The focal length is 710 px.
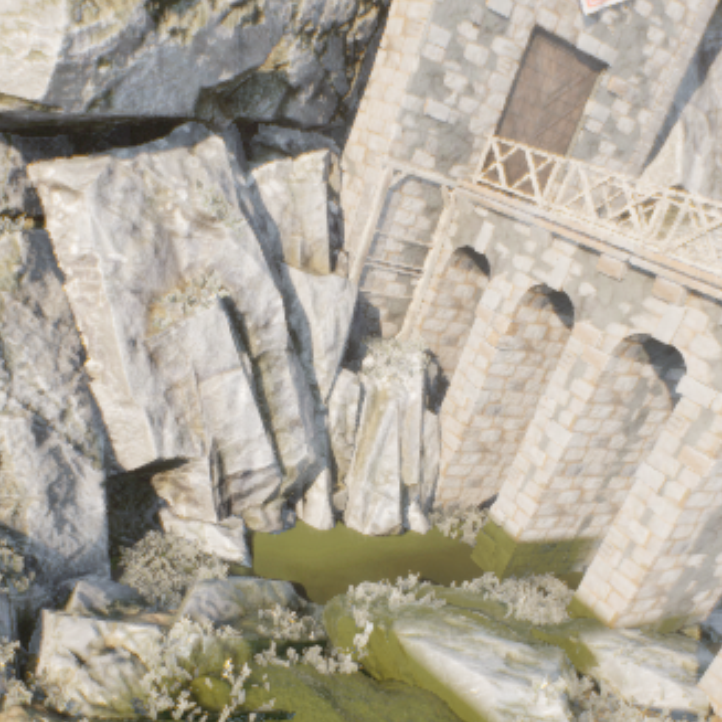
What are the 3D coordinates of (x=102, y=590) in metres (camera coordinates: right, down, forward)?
(-4.66, 4.19, 12.28)

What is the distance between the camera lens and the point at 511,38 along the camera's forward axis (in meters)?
18.5

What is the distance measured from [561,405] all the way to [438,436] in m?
3.99

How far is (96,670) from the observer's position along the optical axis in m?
10.1

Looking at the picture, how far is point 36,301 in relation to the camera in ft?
44.7

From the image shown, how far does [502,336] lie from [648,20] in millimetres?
9991

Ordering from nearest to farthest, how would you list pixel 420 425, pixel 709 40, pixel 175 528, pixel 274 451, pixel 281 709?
pixel 281 709 → pixel 175 528 → pixel 274 451 → pixel 420 425 → pixel 709 40

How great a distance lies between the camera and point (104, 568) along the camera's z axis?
13015 mm

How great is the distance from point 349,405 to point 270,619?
6.62 metres

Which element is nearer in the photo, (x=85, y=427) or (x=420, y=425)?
(x=85, y=427)

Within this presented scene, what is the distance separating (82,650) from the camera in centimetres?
1033

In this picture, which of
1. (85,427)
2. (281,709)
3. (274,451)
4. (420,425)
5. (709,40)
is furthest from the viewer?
(709,40)

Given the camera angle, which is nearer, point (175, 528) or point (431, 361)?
point (175, 528)

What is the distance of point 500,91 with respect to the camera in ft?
62.3

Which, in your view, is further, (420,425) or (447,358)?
(447,358)

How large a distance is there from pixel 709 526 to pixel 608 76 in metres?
12.8

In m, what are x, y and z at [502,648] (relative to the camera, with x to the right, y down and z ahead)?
(2.51, 5.14, 12.04)

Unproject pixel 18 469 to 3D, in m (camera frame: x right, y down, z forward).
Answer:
(-6.16, 2.00, 12.49)

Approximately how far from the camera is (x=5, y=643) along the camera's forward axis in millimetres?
10118

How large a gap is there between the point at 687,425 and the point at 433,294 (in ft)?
27.2

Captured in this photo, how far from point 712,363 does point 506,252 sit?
239 inches

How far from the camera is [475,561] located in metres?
17.4

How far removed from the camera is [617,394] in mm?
15794
